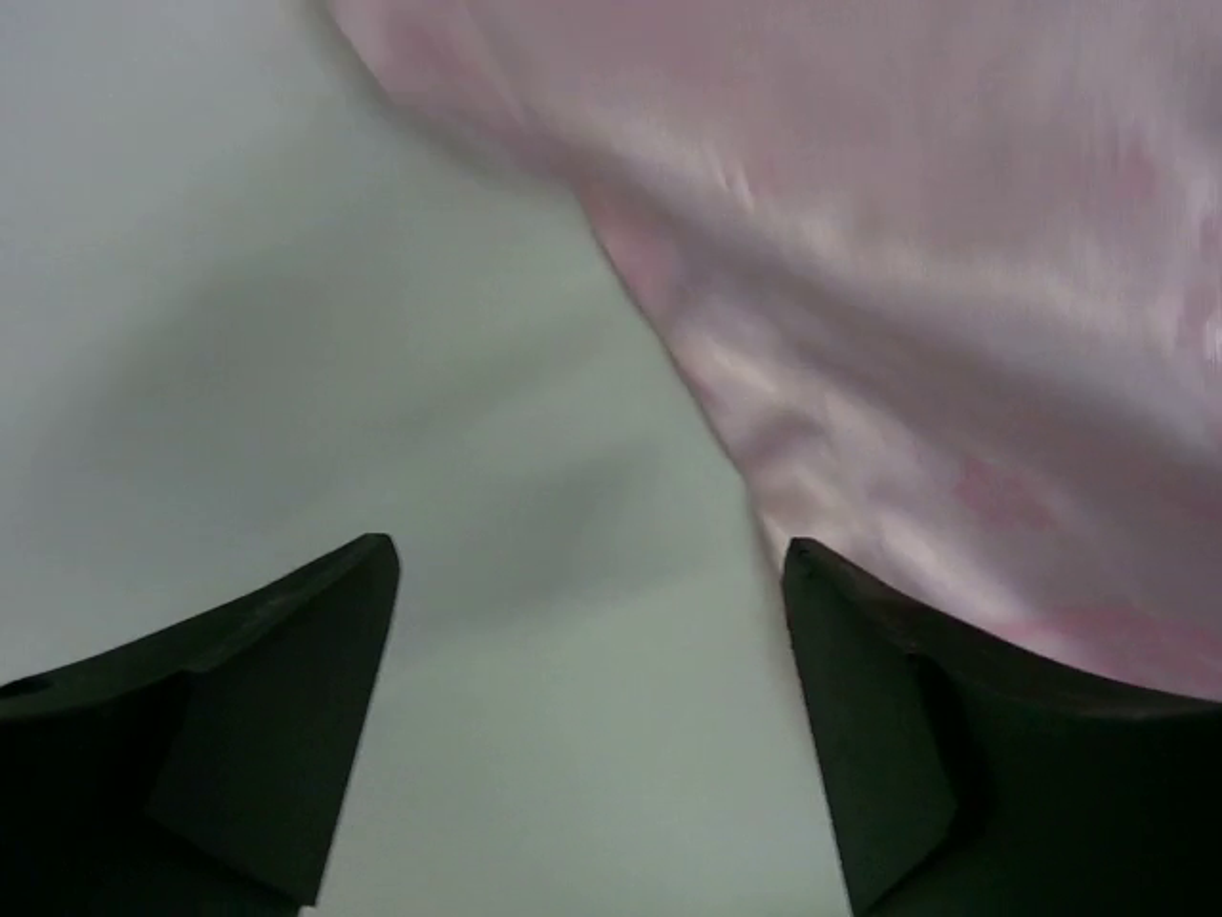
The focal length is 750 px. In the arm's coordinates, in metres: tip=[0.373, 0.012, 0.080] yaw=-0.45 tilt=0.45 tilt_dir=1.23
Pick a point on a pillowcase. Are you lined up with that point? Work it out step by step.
Pillowcase: pixel (917, 287)
Spot straight below the gripper: (610, 418)
Error right in the picture ≈ 0.077 m
Error up in the picture ≈ 0.040 m
Picture right, in the arm's axes = (cos(yaw), sin(yaw)) = (cos(-0.45), sin(-0.45)) = (0.900, -0.435)
Picture up, in the arm's axes = (-sin(yaw), cos(yaw)) = (0.435, 0.900)
Move = error right × picture right + error up × picture up = 0.077 × (0.900, -0.435) + 0.040 × (0.435, 0.900) = (0.087, 0.003) m
Goal = tip + move = (0.373, 0.012) + (0.087, 0.003) = (0.460, 0.015) m
Distance to move = √(0.087² + 0.003²) = 0.087 m
Lined up (within 0.02 m)? 0.087 ≥ 0.02, so no
